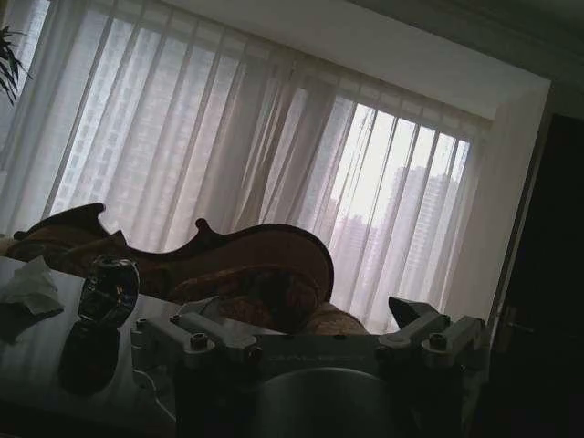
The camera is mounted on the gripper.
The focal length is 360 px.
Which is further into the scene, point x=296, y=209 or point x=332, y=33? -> point x=296, y=209
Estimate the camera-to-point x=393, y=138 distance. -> 2.7 meters
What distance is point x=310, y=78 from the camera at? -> 2.7 meters
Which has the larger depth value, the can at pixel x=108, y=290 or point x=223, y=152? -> point x=223, y=152
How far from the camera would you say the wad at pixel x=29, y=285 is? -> 0.5 meters
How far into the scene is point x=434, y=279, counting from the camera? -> 2.7 meters
